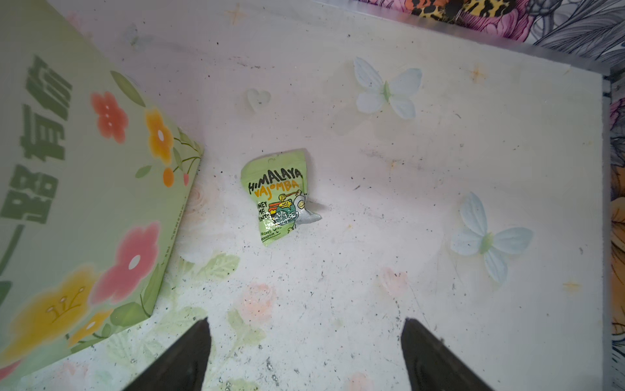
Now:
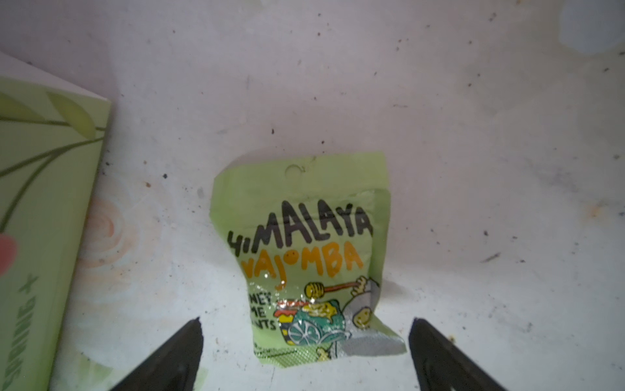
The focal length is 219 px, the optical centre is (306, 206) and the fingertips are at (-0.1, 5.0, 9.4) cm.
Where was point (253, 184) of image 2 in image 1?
[256, 166]
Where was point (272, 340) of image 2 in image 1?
[268, 225]
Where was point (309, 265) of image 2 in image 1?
[279, 188]
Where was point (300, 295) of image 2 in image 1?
[277, 200]
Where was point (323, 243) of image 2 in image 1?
[284, 181]
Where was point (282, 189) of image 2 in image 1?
[267, 166]
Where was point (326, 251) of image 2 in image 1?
[285, 183]
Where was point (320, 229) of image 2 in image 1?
[282, 177]
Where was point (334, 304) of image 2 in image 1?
[290, 200]
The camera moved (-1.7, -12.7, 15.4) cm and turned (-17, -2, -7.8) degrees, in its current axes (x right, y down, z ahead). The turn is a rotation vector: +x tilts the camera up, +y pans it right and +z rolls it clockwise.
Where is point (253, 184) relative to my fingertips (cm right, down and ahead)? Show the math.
Match in image 1: (256, 166)
Lens distortion: small
Corrected for the turn = (256, 166) rotated by (17, 2, 7.8) degrees = (270, 87)
Disparity in y = 87 - 184 = -97 px
Pixels from centre = 87 - 206 = -119 px
Depth = (focal length * move down - pixels from centre * move ahead) / disparity = (219 * (-12.7) - (-119) * 15.4) / (-97) = (-2781.3 - (-1832.6)) / (-97) = -948.7 / (-97) = 9.8 cm
Right of the camera = (x - centre x) * depth / focal length = (253 - 306) * 9.8 / 219 = -2.4 cm
Down from the camera = (y - centre y) * depth / focal length = (184 - 206) * 9.8 / 219 = -1.0 cm
Offset = (right, down, depth) - fingertips = (-2.4, -1.0, 9.8) - (-0.1, 5.0, 9.4) = (-2.3, -6.0, 0.4) cm
Between the fingers? no
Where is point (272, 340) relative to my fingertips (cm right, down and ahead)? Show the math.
Match in image 1: (268, 225)
Lens distortion: small
Corrected for the turn = (268, 225) rotated by (17, 2, 7.8) degrees = (277, 155)
Disparity in y = 155 - 340 = -185 px
Pixels from centre = 155 - 206 = -51 px
Depth = (focal length * move down - pixels from centre * move ahead) / disparity = (219 * (-12.7) - (-51) * 15.4) / (-185) = (-2781.3 - (-785.4)) / (-185) = -1995.9 / (-185) = 10.8 cm
Right of the camera ~ -1.6 cm
Down from the camera ~ 6.1 cm
Offset = (right, down, depth) - fingertips = (-1.6, 6.1, 10.8) - (-0.1, 5.0, 9.4) = (-1.5, 1.1, 1.4) cm
Between the fingers? maybe
